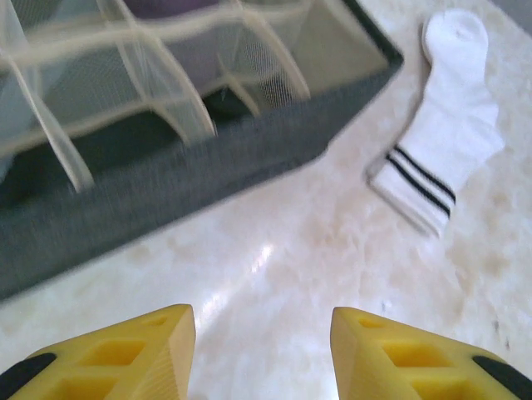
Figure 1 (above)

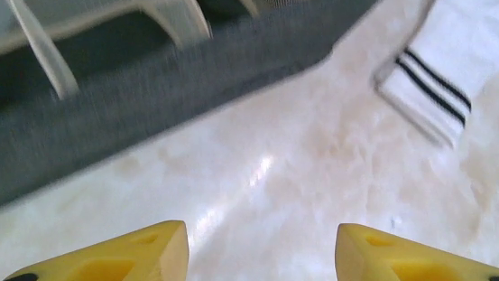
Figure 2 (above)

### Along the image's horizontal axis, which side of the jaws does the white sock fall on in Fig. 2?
Right.

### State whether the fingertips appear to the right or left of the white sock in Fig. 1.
Left.

